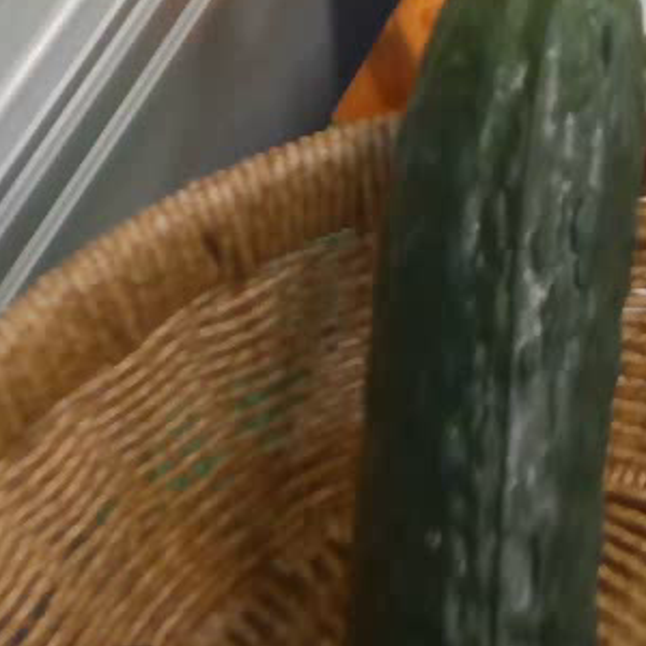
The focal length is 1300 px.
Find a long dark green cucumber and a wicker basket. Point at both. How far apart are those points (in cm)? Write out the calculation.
Long dark green cucumber: at (494, 358), depth ≈ 18.9 cm
Wicker basket: at (125, 468), depth ≈ 25.0 cm
Difference in the image plane ≈ 5.9 cm
Depth difference = 25.0 - 18.9 = 6.1 cm
Total distance = sqrt(difference in the image plane^2 + depth difference^2) = sqrt(5.9^2 + 6.1^2) = 8.5 cm
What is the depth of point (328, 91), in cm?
82.5
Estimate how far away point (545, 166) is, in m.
0.19
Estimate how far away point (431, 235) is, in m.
0.20
